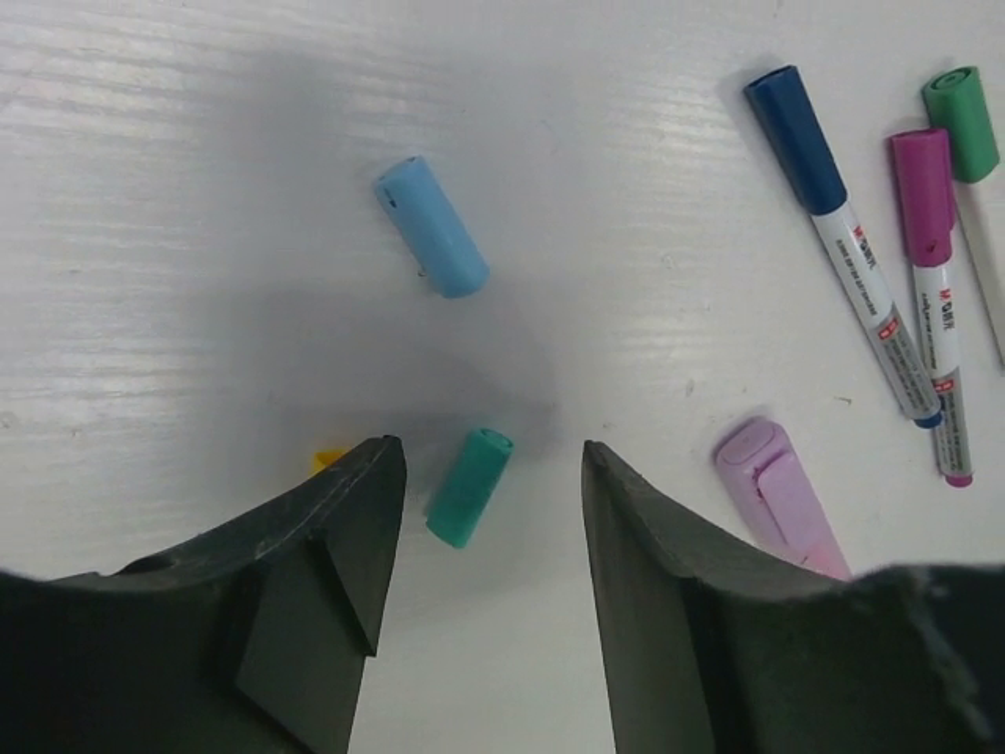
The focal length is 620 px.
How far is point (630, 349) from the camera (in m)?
0.17
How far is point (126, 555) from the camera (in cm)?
14.3
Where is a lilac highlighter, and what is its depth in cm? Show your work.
Location: (759, 467)
Edges: (748, 525), (814, 492)
Size in pixels = √((814 - 748)² + (525 - 492)²) = 74 px
Physical size ≈ 2.3 cm
Distance from the camera = focal length · physical size / size in pixels = 620 · 2.3 / 74 = 19.3 cm
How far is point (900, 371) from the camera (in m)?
0.20
